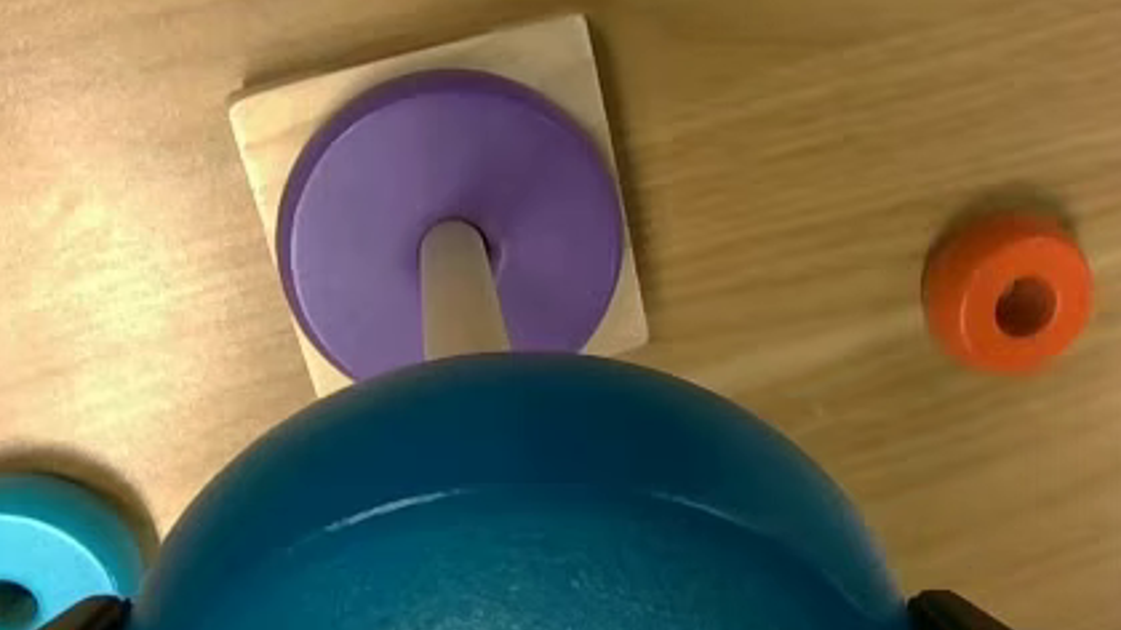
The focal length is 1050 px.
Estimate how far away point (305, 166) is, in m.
0.223
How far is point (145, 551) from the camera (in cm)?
28.6
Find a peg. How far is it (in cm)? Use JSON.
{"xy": [463, 305], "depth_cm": 17.8}
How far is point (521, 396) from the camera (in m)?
0.078
